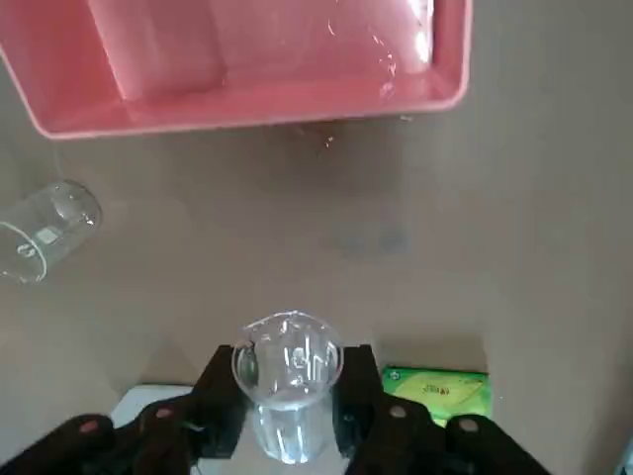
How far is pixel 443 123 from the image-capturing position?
0.345 m

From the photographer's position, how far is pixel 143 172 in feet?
1.384

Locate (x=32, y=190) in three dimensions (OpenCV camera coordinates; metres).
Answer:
(-0.350, -0.062, 0.461)

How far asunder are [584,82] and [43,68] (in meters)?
0.433

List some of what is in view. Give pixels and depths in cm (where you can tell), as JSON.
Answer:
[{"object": "tiny clear glass beaker", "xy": [289, 392]}, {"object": "shallow rectangular pink plastic tray", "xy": [247, 112], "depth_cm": 27.9}]

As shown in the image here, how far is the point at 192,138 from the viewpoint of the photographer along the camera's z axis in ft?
1.286

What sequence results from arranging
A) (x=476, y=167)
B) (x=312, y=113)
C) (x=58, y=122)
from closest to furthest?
(x=312, y=113) → (x=58, y=122) → (x=476, y=167)

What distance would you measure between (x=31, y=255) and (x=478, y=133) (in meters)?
0.484

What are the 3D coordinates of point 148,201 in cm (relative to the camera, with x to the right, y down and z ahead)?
(-19.7, -4.6, 44.0)

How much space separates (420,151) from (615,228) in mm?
204

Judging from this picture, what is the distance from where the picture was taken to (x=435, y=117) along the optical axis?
0.343 m

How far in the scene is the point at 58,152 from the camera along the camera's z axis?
1.401 feet

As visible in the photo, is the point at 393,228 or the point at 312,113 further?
the point at 393,228

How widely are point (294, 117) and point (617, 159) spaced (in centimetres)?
29.1

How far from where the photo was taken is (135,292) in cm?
52.1

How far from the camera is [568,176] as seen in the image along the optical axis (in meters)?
0.350

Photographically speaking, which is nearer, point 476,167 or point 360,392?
point 360,392

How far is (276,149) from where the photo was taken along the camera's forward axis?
38.4cm
